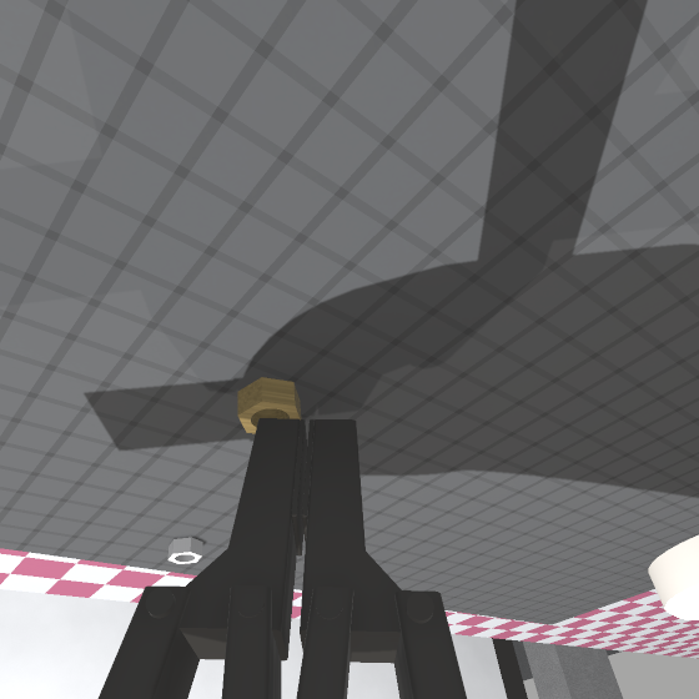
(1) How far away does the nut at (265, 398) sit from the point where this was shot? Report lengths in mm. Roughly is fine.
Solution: The camera is separated from the nut at (265, 398) by 123 mm.
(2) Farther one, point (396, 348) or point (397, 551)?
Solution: Of the pair point (396, 348) and point (397, 551), the one farther out is point (397, 551).
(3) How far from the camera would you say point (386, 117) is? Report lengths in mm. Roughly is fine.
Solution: The camera depth at point (386, 117) is 84 mm.
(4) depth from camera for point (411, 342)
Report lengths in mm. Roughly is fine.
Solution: Measured from the camera, point (411, 342) is 124 mm away.
